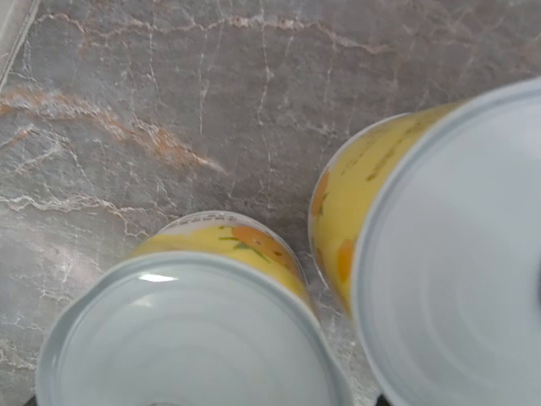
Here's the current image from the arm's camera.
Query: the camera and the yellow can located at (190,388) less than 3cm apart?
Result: no
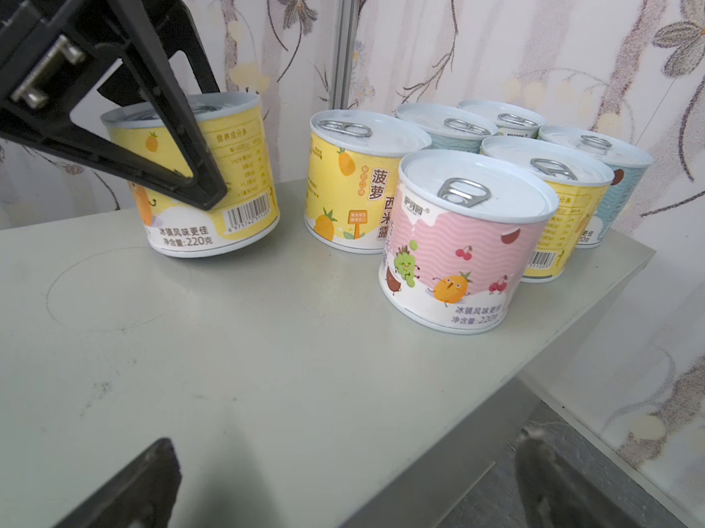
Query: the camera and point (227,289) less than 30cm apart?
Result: yes
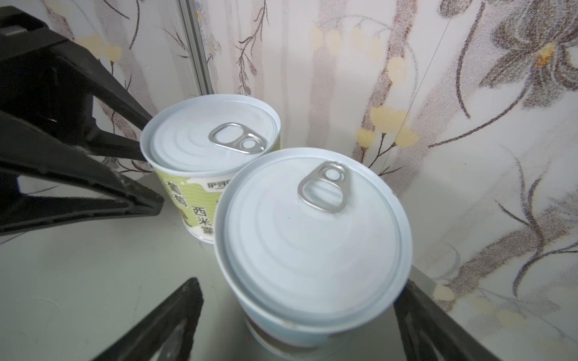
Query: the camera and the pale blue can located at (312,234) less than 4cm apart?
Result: no
